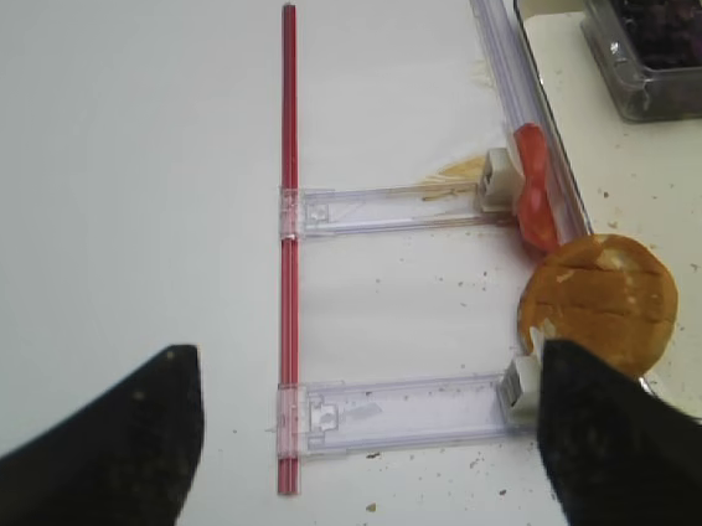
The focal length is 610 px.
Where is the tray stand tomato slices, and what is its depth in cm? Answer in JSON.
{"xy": [533, 199], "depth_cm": 35.6}
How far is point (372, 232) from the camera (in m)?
0.398
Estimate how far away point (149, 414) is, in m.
0.095
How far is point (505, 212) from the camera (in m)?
0.396
